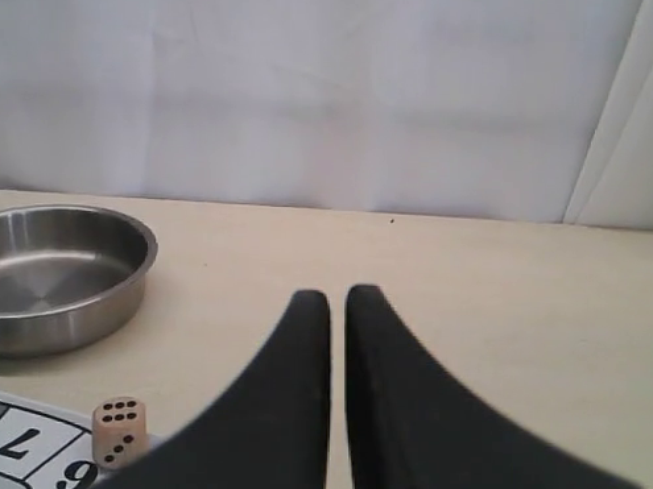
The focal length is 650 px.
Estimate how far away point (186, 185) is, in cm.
72.5
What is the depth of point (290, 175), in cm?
72.1
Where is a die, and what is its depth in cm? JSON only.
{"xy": [120, 434], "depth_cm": 36.8}
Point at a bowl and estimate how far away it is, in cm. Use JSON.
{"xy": [36, 281], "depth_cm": 54.8}
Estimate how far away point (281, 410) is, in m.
0.07
